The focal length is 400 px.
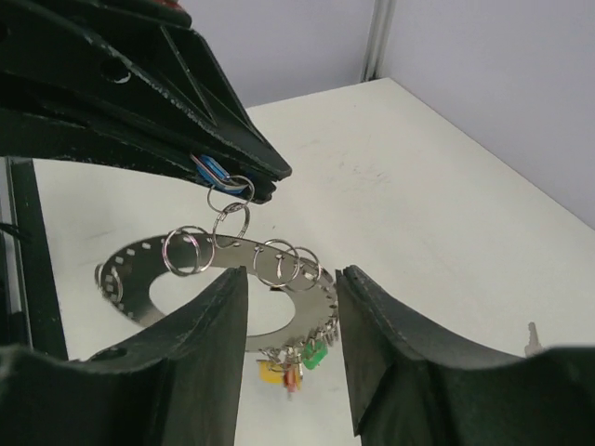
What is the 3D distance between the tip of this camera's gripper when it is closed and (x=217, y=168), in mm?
52

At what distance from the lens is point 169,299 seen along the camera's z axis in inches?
18.38

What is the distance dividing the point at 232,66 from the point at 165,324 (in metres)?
0.73

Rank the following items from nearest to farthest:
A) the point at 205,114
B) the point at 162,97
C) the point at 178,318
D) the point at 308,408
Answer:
the point at 178,318 < the point at 162,97 < the point at 205,114 < the point at 308,408

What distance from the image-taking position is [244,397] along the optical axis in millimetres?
394

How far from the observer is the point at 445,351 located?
7.1cm

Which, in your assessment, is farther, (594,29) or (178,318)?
(594,29)

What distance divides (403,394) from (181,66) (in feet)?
0.49

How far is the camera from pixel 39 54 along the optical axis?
0.11 m

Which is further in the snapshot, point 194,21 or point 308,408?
point 194,21

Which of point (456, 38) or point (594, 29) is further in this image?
point (456, 38)

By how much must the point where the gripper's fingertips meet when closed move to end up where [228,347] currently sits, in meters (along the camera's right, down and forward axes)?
(-0.016, 0.014, -0.044)

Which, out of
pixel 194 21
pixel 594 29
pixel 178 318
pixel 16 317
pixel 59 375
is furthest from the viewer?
pixel 194 21

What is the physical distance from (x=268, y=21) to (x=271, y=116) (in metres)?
0.17

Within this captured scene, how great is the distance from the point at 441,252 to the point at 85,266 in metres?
0.46

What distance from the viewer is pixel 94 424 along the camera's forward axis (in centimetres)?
4.4

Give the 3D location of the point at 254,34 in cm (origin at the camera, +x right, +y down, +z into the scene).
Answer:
(-7.9, -34.1, 72.7)

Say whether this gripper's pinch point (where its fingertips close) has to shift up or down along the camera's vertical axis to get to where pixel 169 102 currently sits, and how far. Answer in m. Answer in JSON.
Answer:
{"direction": "up", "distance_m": 0.062}

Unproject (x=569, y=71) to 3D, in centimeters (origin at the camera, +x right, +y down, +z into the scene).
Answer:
(38.2, -21.3, 56.2)

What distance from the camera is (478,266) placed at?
1.739 feet

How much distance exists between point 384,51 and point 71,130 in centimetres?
85.0

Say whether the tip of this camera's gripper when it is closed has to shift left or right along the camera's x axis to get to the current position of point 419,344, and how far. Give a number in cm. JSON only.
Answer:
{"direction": "right", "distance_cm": 2.5}

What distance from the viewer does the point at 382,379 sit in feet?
0.24

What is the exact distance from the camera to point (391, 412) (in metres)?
0.07

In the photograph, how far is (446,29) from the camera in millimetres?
715

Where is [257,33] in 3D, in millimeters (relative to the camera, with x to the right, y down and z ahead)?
(-72, -343, 729)

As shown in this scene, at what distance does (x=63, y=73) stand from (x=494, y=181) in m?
0.66
